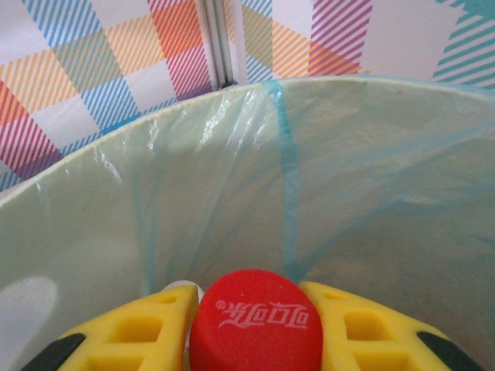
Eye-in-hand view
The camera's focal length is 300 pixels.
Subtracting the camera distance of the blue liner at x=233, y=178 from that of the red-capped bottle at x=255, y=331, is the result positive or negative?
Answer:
negative
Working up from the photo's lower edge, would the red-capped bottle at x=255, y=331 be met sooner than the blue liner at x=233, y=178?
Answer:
yes
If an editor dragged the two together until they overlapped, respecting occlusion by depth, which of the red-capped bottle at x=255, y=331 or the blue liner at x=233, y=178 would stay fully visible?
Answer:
the red-capped bottle
